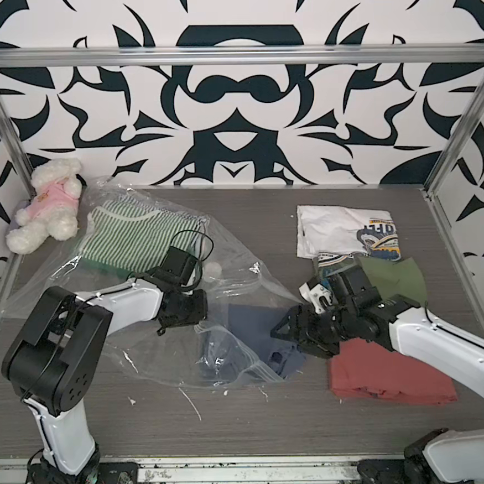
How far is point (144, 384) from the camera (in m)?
0.864
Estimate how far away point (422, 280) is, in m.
0.976
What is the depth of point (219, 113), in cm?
108.7
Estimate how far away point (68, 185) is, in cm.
107.5
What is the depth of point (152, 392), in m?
0.861
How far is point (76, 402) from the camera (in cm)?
50.6
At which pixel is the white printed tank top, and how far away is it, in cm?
(321, 229), 111.0 cm
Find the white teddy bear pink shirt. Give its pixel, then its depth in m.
(53, 211), 1.044 m
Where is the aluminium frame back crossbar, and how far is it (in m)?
(239, 55), 0.976 m
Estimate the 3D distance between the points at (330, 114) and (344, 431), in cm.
75.0
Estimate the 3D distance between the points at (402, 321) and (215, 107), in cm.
69.2
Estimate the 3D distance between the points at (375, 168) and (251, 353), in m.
0.713
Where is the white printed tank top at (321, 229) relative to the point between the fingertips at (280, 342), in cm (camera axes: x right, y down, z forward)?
14.8, -22.6, 27.1
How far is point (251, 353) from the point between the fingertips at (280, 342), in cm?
6.7
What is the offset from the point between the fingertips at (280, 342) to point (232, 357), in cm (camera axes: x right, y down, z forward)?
-9.6, 3.5, 2.0
